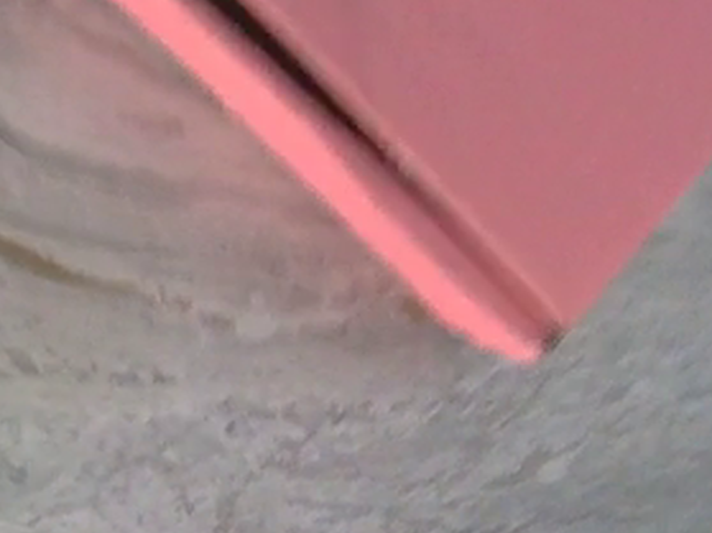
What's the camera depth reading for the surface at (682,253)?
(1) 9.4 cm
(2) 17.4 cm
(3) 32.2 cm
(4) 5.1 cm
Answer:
(2) 17.4 cm
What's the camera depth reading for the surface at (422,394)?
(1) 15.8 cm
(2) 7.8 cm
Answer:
(1) 15.8 cm
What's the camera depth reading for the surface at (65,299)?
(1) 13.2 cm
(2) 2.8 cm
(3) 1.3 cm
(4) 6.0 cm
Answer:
(1) 13.2 cm
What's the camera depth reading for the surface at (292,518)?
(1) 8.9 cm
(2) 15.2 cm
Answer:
(2) 15.2 cm
